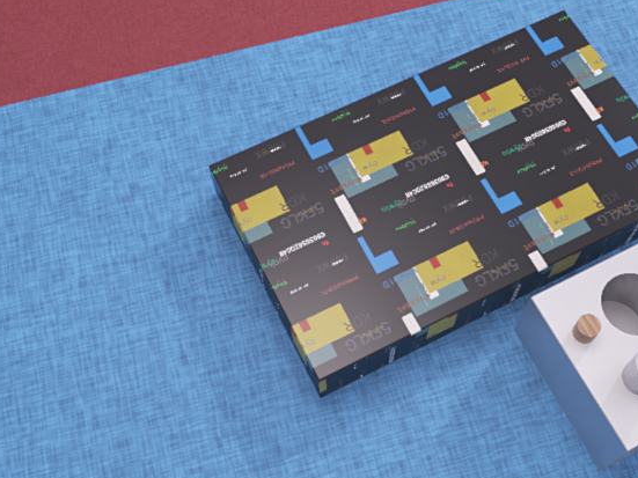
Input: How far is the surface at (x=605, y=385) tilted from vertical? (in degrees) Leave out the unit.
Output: 90
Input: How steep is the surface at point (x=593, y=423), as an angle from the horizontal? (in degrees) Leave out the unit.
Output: 90
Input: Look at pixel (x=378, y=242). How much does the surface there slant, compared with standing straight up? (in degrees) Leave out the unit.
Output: 90
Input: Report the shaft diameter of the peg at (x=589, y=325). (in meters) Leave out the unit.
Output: 0.012
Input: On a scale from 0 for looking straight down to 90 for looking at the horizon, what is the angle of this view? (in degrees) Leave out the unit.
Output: 24
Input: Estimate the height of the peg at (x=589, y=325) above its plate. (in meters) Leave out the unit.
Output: 0.012
